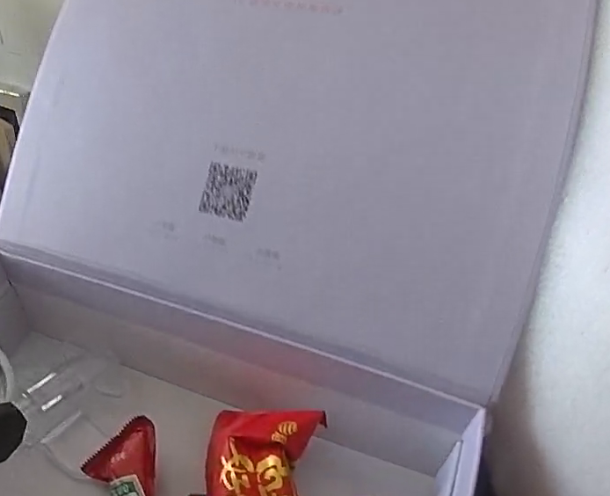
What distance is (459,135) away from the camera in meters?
0.176

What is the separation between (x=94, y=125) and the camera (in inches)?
8.30

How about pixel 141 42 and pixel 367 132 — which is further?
pixel 141 42

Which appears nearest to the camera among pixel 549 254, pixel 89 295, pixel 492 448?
pixel 549 254

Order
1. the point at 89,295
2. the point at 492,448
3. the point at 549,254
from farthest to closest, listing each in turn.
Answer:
the point at 89,295 → the point at 492,448 → the point at 549,254

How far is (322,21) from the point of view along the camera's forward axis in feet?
0.626

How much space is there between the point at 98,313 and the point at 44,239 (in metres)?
0.040

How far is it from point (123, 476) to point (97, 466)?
0.063 ft

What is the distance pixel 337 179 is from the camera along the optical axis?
18.5 centimetres

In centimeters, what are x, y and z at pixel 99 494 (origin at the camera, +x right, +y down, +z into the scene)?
(-8.3, 9.7, 19.0)

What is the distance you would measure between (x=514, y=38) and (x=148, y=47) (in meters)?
0.140

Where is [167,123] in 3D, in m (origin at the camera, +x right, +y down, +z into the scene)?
(-0.052, -0.050, 0.202)

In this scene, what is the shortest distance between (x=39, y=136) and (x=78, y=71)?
0.110 ft

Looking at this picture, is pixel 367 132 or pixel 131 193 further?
pixel 131 193

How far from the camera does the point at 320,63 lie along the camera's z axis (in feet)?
0.621

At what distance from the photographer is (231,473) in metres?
0.173

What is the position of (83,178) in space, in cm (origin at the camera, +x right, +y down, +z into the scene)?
(-9.0, -3.2, 21.0)

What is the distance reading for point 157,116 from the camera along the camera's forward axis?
20.4 centimetres

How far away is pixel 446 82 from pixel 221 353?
131 millimetres

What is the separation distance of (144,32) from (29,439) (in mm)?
183

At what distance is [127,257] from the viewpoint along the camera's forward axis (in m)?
0.203

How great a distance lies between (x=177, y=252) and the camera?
0.649ft

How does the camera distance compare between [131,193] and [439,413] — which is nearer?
[439,413]
